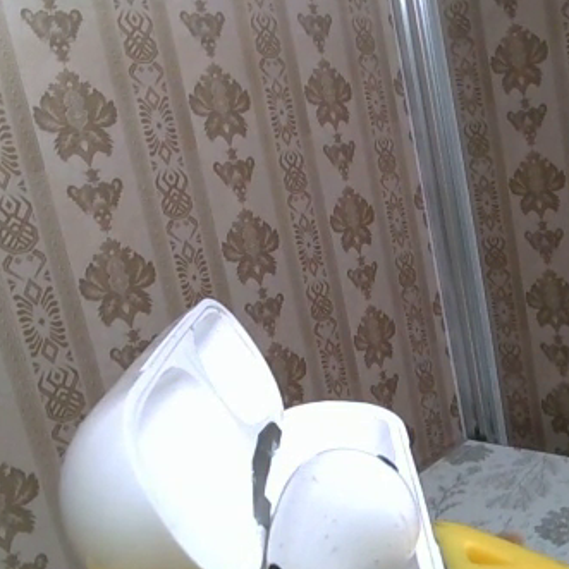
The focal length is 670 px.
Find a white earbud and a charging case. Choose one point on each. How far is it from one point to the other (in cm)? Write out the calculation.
White earbud: pixel (344, 526), depth ≈ 7.1 cm
Charging case: pixel (157, 480), depth ≈ 6.3 cm
Gap in the image plane ≈ 1.9 cm
Depth gap = 7.1 - 6.3 = 0.8 cm
Total distance = √(gap in the image plane² + depth gap²) = √(1.9² + 0.8²) = 2.1 cm
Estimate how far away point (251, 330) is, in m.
0.650
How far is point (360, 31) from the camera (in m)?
0.743
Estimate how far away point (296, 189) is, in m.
0.685
